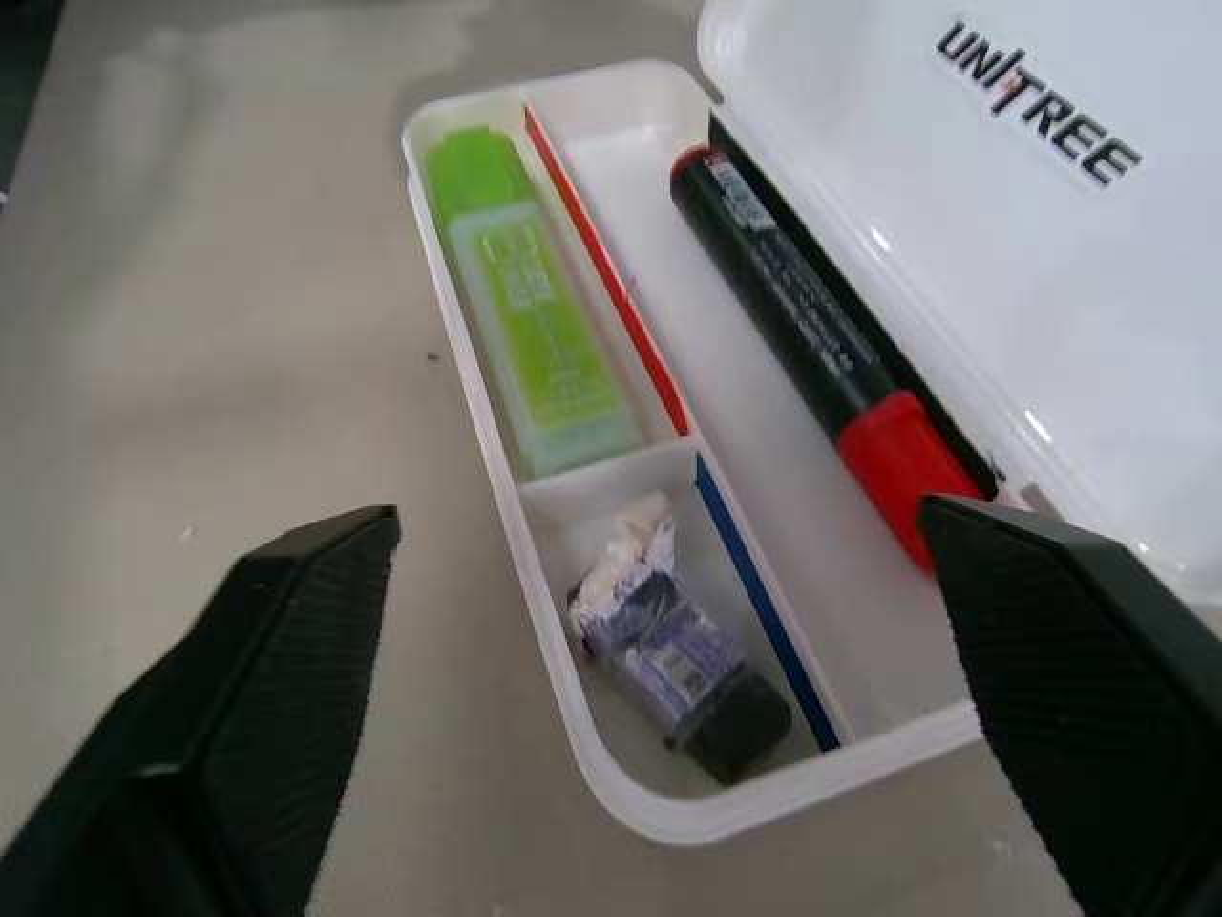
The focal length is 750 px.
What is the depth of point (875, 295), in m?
0.163
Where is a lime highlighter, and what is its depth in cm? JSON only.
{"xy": [569, 419], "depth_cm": 15.0}
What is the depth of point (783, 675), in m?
0.130
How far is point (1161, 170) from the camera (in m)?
0.121
